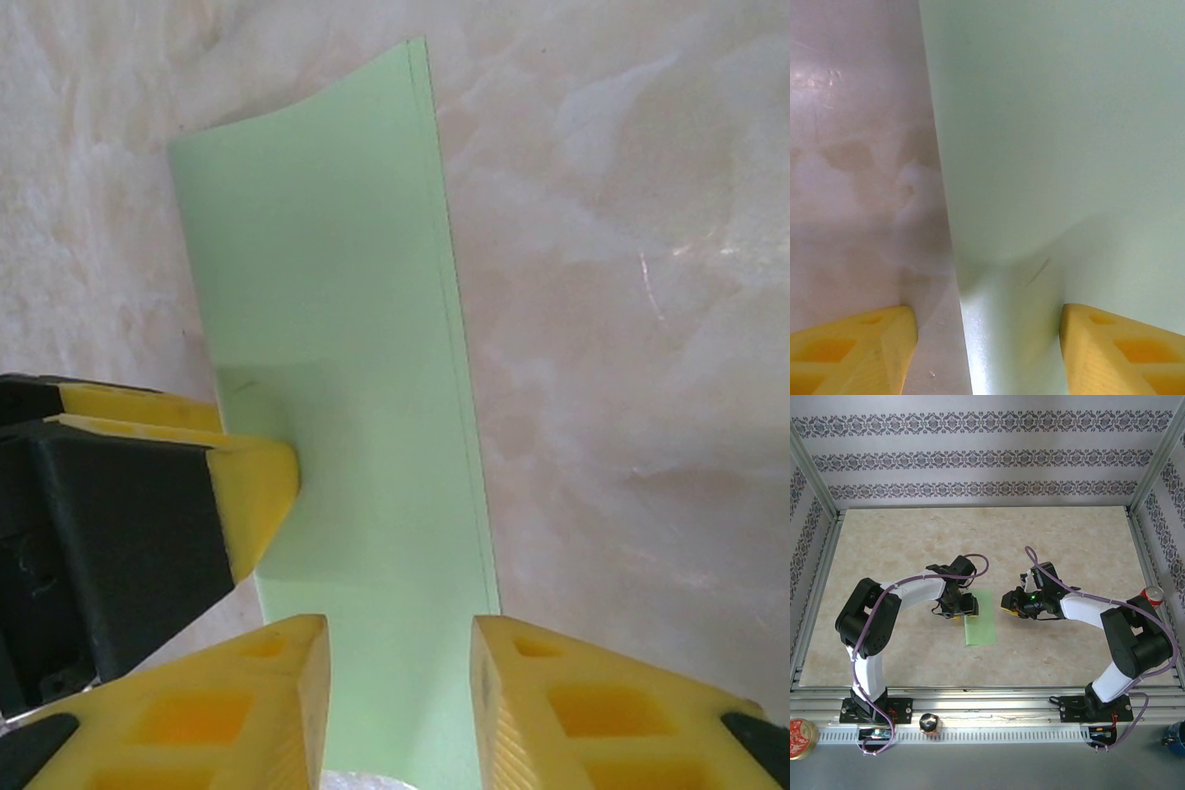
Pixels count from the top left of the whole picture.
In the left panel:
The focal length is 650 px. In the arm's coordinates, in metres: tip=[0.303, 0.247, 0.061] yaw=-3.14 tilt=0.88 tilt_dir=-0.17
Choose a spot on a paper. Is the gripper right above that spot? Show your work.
Paper: at (347, 331)
Going straight down, the gripper lands at: (599, 533)
Offset right in the image ≈ -0.077 m
Offset up in the image ≈ 0.027 m
Image right, in the arm's axes = (cos(yaw), sin(yaw)) = (cos(-3.14), sin(-3.14)) = (-1.000, -0.002)
Image up, in the arm's axes = (-sin(yaw), cos(yaw)) = (0.002, -1.000)
Move = offset right × image right + offset up × image up = -0.077 × (-1.000, -0.002) + 0.027 × (0.002, -1.000) = (0.077, -0.027) m
Goal = tip + move = (0.303, 0.247) + (0.077, -0.027) = (0.380, 0.220) m
Length of the move = √(0.077² + (-0.027)²) = 0.082 m
Lined up (within 0.02 m)? 0.082 ≥ 0.02, so no
